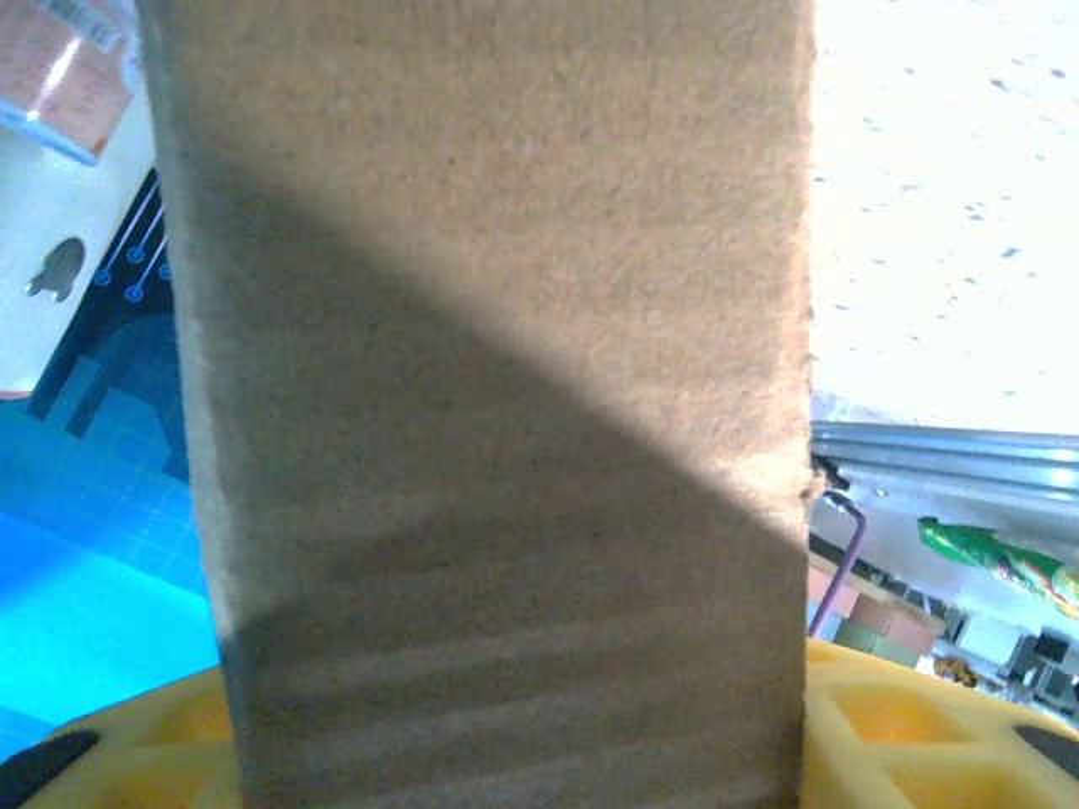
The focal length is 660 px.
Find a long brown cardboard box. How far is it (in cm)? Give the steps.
Location: (491, 337)
Opposite edges: (186, 404), (806, 404)
Size in pixels = 806 - 186 = 620 px
Real size ≈ 4.9 cm
Distance = focal length · real size / size in pixels = 660 · 4.9 / 620 = 5.2 cm
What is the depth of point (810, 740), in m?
0.06
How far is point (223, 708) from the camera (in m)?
0.07
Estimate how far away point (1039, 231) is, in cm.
13.7
